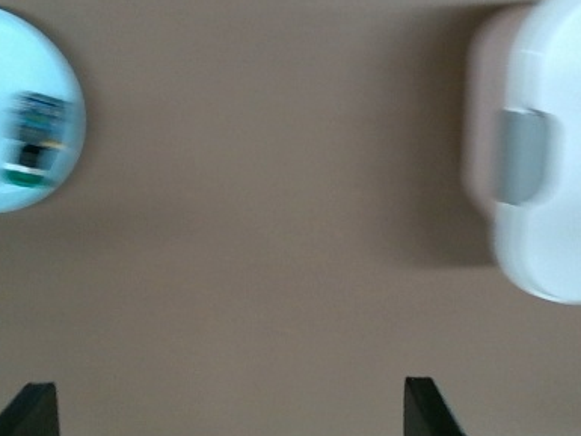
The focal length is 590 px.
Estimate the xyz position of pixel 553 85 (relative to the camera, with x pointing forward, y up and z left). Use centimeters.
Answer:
(38.8, 8.9, -17.5)

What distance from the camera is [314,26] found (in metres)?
0.503

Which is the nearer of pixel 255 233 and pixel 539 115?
pixel 539 115

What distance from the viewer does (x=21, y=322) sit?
57.7 centimetres

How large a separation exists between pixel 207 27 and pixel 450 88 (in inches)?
8.93

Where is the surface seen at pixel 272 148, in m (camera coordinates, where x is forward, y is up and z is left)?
(0.538, 0.065, 0.017)

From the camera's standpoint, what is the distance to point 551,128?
0.397 metres

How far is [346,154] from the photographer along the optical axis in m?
0.546

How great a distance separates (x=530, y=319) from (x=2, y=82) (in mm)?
565

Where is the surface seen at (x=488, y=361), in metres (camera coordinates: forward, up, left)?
(0.640, -0.151, -0.209)

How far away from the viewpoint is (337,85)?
523 millimetres

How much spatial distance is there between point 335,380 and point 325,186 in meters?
0.216

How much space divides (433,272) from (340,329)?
111mm

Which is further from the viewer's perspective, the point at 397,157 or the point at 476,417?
the point at 476,417

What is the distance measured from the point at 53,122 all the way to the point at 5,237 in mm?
135

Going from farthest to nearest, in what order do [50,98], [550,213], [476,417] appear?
[476,417] > [50,98] > [550,213]

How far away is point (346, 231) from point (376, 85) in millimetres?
144

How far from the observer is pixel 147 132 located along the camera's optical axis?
52.2 centimetres

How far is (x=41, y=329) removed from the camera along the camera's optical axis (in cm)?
58.2

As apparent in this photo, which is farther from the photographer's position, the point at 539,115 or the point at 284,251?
the point at 284,251

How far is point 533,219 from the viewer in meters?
0.419

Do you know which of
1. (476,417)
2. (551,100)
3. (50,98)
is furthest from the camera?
(476,417)

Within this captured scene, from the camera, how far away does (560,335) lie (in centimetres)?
63.7
